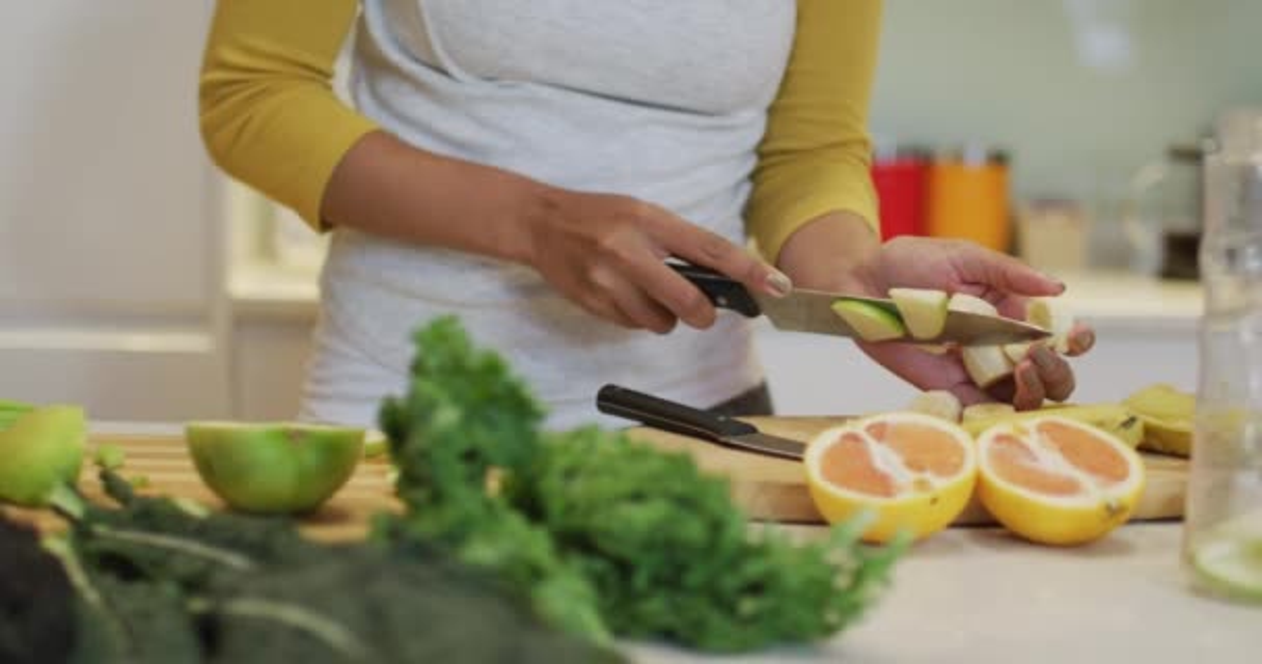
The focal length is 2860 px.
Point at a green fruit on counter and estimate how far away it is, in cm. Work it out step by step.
Position in the image: (275, 463)
Edges: (194, 459), (353, 465)
Span in the image = √((353 − 194)² + (465 − 459)²) = 159 px
Real span ≈ 8.2 cm
Depth = focal length × real span / span in the image = 2860 × 8.2 / 159 = 147.5 cm
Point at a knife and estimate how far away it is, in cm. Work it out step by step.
Position in the image: (833, 324)
Edges: (667, 262), (1045, 337)
Span in the image = √((1045 − 667)² + (337 − 262)²) = 385 px
Real span ≈ 24.1 cm
Depth = focal length × real span / span in the image = 2860 × 24.1 / 385 = 179.0 cm
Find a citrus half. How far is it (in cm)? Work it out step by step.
Position in the image: (1057, 480)
Edges: (978, 465), (1142, 492)
Span in the image = √((1142 − 978)² + (492 − 465)²) = 166 px
Real span ≈ 8.8 cm
Depth = focal length × real span / span in the image = 2860 × 8.8 / 166 = 151.6 cm
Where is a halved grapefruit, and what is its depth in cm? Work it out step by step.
Position in the image: (893, 474)
Edges: (806, 472), (976, 474)
Span in the image = √((976 − 806)² + (474 − 472)²) = 170 px
Real span ≈ 8.9 cm
Depth = focal length × real span / span in the image = 2860 × 8.9 / 170 = 149.7 cm
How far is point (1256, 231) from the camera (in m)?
1.447
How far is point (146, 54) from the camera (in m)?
2.684
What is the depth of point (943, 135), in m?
3.348
